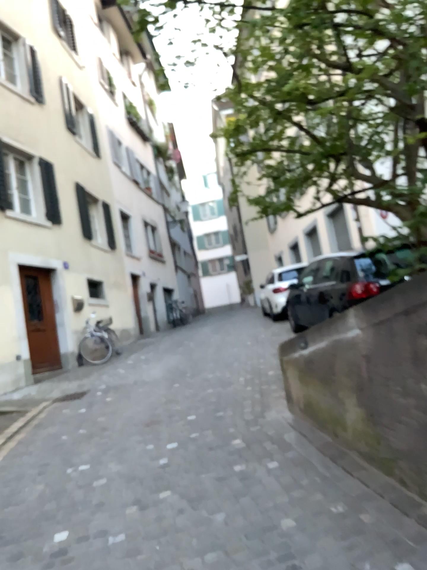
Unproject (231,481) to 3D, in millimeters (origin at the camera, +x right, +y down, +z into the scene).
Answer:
(128, 1374, 3279)

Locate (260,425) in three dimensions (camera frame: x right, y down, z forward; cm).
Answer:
(42, 128, 420)

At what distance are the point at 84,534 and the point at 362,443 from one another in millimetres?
1854

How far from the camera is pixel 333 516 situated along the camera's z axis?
2631 mm

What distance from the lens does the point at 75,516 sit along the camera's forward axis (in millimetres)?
3215

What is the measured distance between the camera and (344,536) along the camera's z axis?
2436 mm

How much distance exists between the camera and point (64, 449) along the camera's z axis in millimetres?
4613

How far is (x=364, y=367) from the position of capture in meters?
3.10

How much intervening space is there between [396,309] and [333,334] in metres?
0.72

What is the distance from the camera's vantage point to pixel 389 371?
2.83 metres

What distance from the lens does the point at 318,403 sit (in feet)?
12.5

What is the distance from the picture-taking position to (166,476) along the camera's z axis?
3.54m

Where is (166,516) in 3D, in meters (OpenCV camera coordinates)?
(-0.28, 1.47, 2.98)

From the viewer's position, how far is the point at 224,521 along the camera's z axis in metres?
2.80
